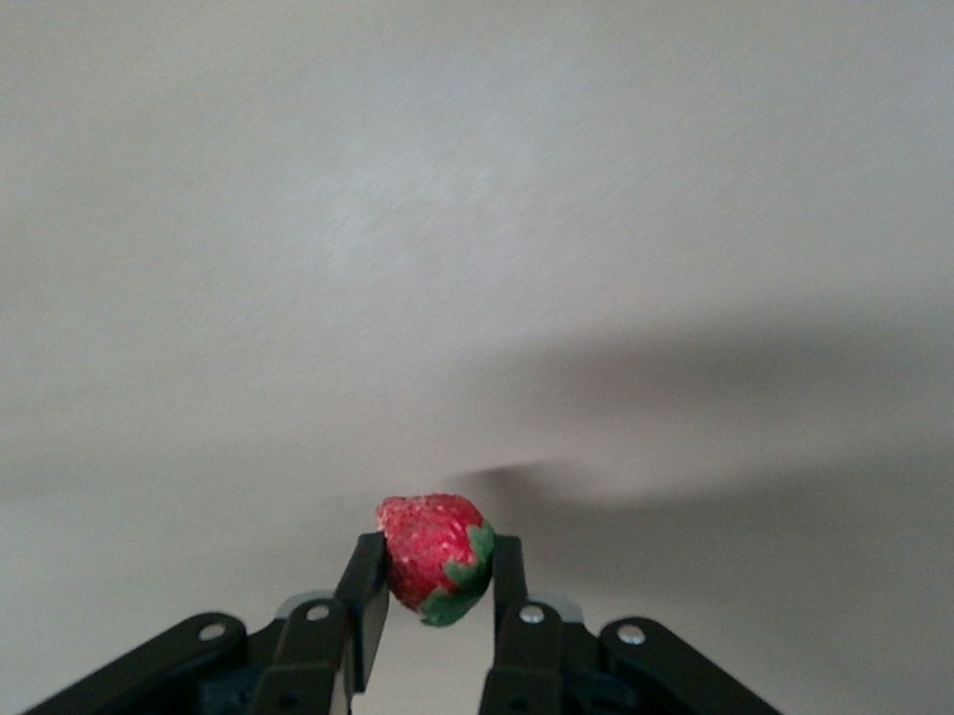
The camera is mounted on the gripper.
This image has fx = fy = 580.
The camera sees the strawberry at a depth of 5.5 inches.
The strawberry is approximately 1.0 inches in width.
